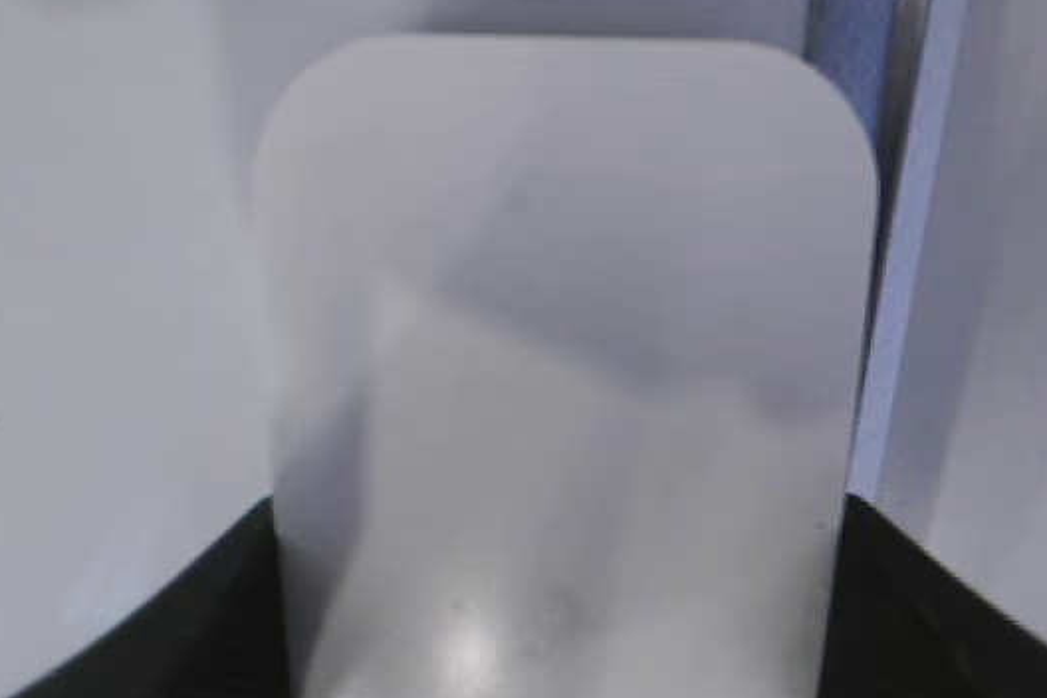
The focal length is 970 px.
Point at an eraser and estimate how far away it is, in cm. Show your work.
Position in the image: (560, 407)
Edges: (278, 449), (847, 449)
Span in the image = 847 - 278 = 569 px
True span ≈ 6.1 cm
Depth = focal length · true span / span in the image = 970 · 6.1 / 569 = 10.4 cm
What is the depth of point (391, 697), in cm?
11.2
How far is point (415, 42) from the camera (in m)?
0.10
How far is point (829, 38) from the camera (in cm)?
11.3
